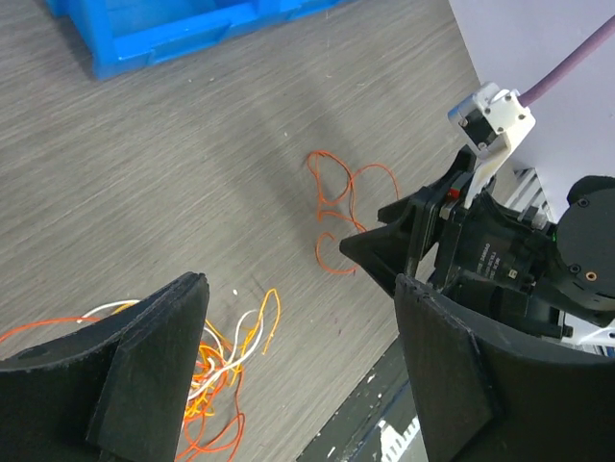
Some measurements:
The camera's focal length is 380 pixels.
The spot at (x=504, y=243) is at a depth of 26.6 cm.
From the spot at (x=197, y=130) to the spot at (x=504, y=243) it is 27.7 cm.
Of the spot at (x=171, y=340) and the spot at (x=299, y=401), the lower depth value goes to the spot at (x=171, y=340).
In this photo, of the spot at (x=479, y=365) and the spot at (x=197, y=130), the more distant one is the spot at (x=197, y=130).
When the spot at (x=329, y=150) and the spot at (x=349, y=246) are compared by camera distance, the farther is the spot at (x=329, y=150).
